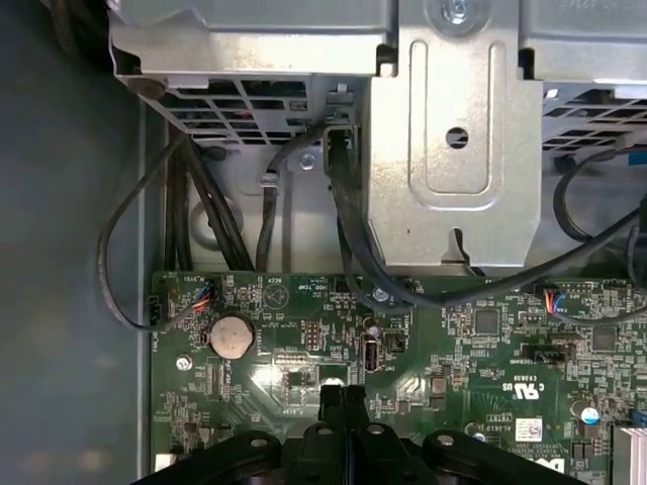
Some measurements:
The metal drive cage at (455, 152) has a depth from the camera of 11.1 centimeters.
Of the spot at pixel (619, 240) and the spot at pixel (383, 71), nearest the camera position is the spot at pixel (383, 71).
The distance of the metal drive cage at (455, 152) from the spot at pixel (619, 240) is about 13.3 centimeters.
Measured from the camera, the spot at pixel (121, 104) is 16.6 centimeters away.
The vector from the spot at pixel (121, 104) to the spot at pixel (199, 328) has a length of 10.6 centimeters.
